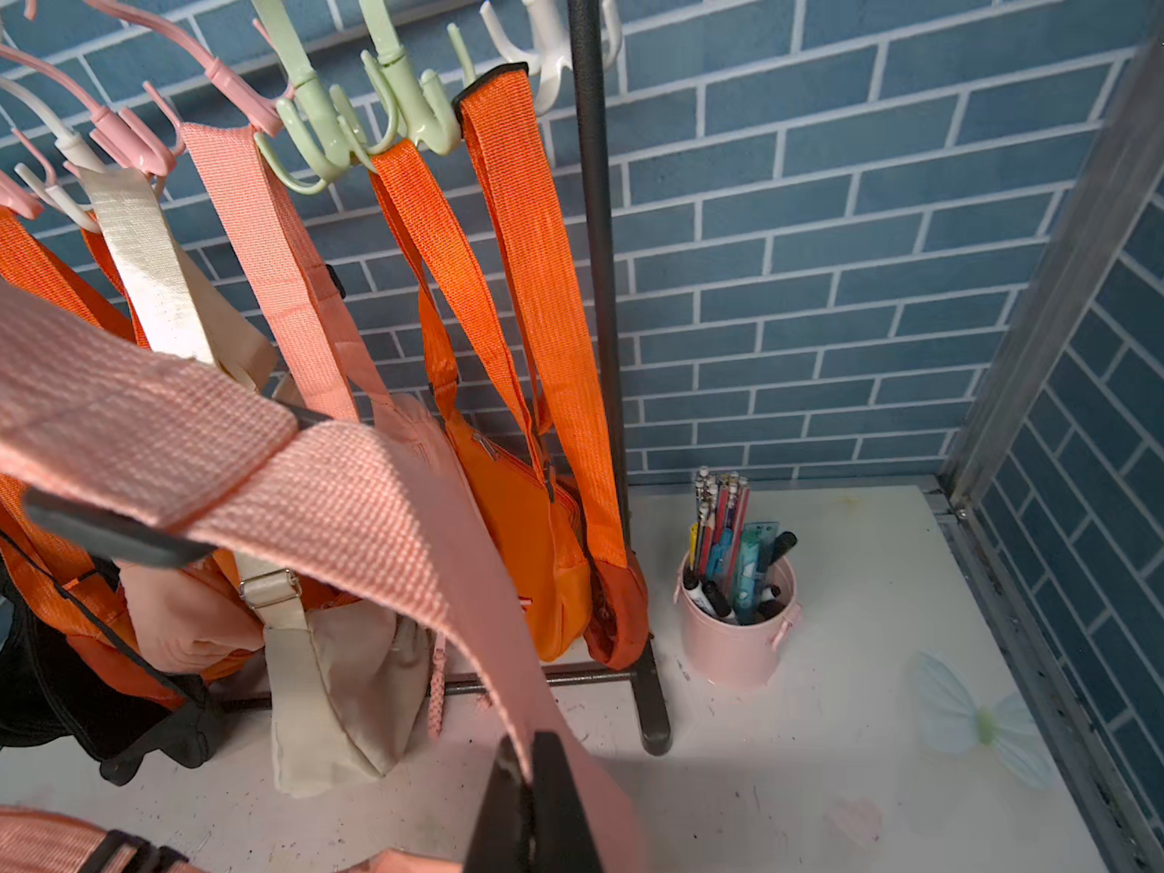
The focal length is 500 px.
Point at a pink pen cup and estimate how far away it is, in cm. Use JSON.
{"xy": [729, 650], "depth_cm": 44.4}
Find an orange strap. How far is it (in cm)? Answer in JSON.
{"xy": [493, 107], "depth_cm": 25.9}
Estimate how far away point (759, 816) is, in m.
0.423
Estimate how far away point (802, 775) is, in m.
0.435
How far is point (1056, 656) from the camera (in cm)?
49.2
